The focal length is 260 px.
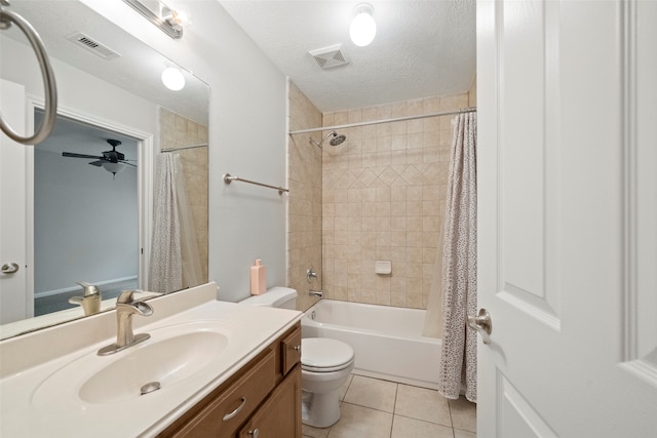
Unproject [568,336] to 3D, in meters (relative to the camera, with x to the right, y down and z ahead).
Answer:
(0.41, 0.20, 0.44)

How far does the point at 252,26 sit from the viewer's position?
1570 millimetres

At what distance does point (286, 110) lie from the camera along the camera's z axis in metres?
2.15

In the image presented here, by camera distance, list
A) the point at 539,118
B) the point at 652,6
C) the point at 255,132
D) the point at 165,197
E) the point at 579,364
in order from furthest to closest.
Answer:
the point at 255,132 → the point at 165,197 → the point at 539,118 → the point at 579,364 → the point at 652,6

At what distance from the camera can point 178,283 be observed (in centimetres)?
114

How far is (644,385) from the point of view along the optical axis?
32 centimetres

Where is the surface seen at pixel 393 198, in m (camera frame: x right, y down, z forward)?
(0.66, -0.21, 2.59)

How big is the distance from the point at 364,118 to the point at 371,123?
2.28 feet

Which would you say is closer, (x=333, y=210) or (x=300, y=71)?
(x=300, y=71)

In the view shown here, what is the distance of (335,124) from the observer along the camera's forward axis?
9.20 feet

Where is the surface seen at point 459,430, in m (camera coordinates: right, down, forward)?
(0.76, 1.23, 1.49)

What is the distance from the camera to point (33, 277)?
0.73 m

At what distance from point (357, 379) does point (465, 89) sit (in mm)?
2632

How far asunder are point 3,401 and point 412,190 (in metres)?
2.58

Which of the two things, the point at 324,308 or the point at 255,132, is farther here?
the point at 324,308

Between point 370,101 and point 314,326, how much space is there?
2155 millimetres

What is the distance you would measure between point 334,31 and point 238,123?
822mm

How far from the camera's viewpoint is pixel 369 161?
2.67m

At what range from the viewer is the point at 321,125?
9.36 ft

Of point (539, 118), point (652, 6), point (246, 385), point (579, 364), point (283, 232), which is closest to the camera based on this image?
point (652, 6)

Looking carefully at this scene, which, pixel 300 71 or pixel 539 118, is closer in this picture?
pixel 539 118

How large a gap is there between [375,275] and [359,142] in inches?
55.2

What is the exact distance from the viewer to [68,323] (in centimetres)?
76
